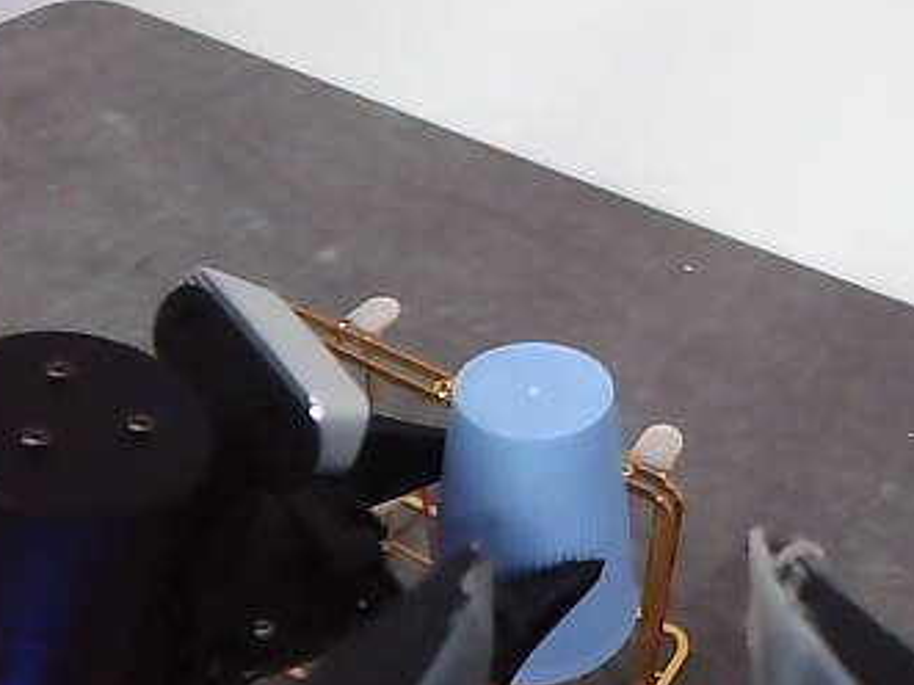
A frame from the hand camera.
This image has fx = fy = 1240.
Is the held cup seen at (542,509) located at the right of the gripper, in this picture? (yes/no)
no

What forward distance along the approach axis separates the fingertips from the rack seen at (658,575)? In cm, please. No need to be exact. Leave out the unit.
36

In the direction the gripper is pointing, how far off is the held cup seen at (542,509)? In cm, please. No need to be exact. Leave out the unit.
17

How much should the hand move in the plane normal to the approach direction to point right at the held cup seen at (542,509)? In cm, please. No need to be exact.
3 left and 9 down

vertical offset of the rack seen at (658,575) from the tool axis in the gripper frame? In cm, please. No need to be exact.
23 down

